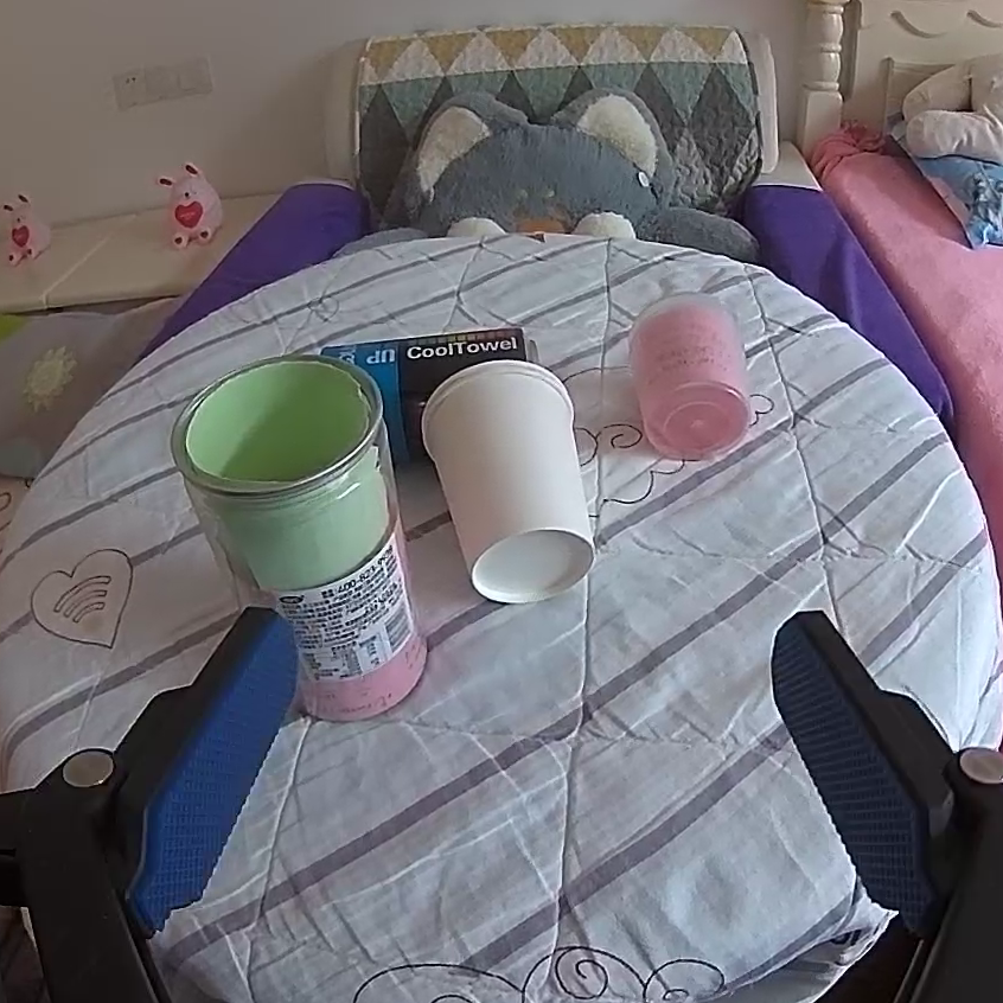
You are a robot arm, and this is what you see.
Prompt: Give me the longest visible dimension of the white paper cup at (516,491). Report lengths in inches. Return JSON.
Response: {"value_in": 4.3}

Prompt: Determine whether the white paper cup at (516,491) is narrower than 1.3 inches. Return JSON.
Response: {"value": false}

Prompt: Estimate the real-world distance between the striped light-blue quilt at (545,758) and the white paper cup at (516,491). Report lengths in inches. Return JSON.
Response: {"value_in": 4.2}

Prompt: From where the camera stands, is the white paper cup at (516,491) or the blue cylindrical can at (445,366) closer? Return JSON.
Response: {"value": "white paper cup"}

